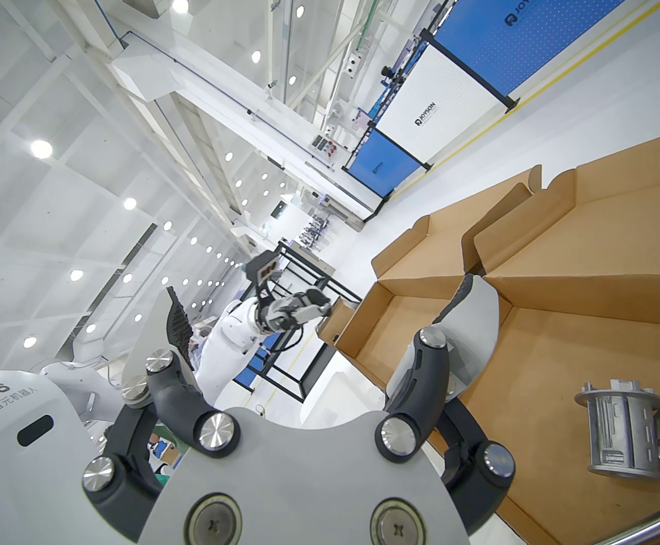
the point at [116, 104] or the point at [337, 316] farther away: the point at [116, 104]
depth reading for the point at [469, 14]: 2.04 meters
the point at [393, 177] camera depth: 4.44 meters
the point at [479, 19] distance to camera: 2.02 meters
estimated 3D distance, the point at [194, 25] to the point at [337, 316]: 3.59 meters
